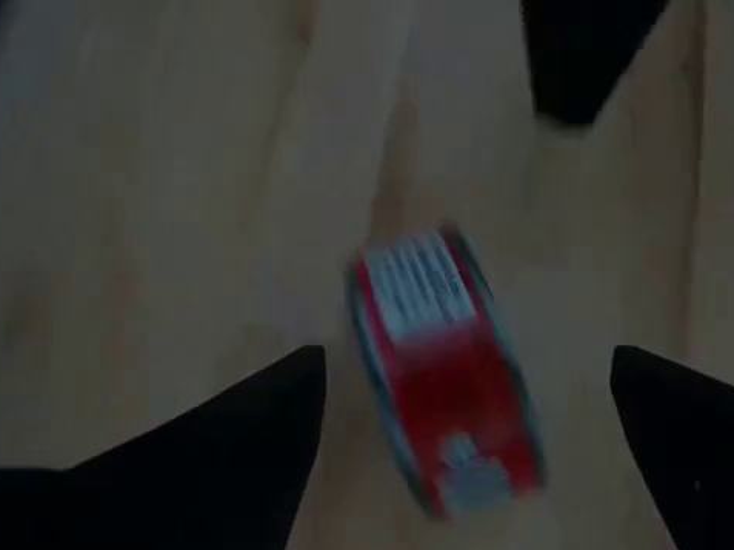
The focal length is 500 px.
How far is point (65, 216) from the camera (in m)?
0.217
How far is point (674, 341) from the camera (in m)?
0.204
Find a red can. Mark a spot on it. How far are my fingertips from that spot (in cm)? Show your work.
Where the fingertips would meet: at (471, 363), depth ~ 10.9 cm
Red can: at (456, 409), depth ~ 11.8 cm
Ahead = object depth - fingertip depth = 11.8 - 10.9 = 0.9 cm
Right of the fingertips ~ -0.3 cm
Down from the fingertips ~ 1.2 cm
Total distance = sqrt(ahead**2 + right**2 + down**2) = sqrt(0.9**2 + (-0.3)**2 + 1.2**2) = 1.5 cm
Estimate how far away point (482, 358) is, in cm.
12.0
